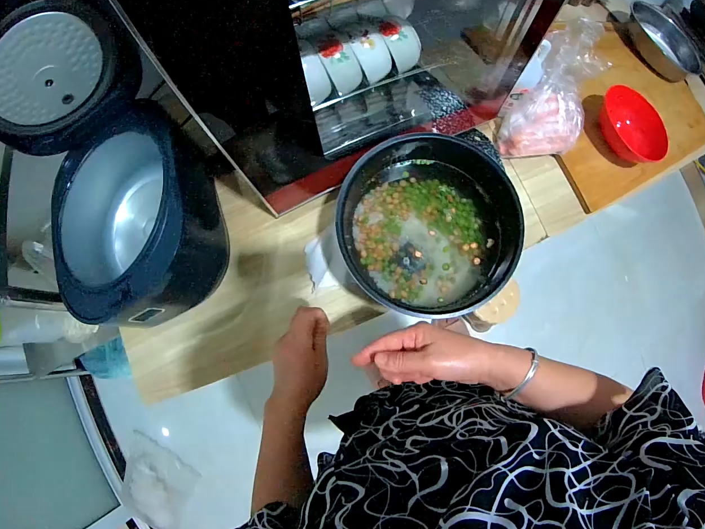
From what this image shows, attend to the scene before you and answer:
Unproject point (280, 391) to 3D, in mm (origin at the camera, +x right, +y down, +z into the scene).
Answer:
(-79, 134, 347)

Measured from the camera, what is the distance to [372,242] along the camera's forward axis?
20.06 inches

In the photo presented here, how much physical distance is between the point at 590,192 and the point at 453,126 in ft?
0.957

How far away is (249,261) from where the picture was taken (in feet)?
1.840

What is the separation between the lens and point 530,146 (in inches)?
20.37

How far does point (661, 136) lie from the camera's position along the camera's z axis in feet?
1.680

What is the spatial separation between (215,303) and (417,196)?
37.6 cm

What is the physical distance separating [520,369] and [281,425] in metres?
0.253

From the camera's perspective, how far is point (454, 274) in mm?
500

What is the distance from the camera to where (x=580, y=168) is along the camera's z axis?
534mm

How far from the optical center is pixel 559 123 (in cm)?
49.7

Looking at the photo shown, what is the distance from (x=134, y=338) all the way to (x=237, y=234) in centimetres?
30.3

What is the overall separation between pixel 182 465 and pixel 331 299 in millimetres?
1296

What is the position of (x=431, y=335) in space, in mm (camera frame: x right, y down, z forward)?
(71, 65, 305)

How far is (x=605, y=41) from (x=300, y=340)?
112.7cm

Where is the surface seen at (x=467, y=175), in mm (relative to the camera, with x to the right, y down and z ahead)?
(170, -135, 489)

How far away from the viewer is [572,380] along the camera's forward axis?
27.7cm

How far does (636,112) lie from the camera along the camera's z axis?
0.507 m
